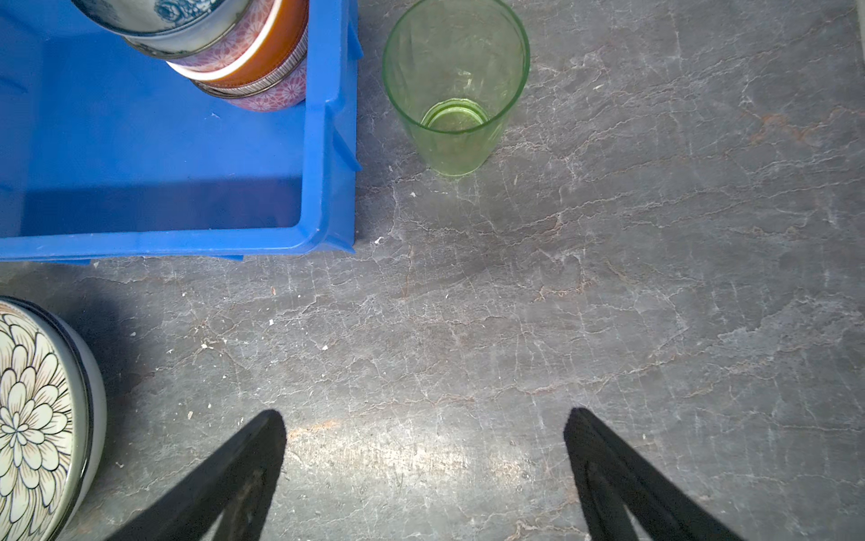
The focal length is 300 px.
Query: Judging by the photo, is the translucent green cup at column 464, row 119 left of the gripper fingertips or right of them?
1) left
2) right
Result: 2) right
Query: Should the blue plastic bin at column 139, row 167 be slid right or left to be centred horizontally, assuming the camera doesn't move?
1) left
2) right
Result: 2) right
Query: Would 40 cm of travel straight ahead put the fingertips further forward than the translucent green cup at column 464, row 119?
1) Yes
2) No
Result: 1) Yes
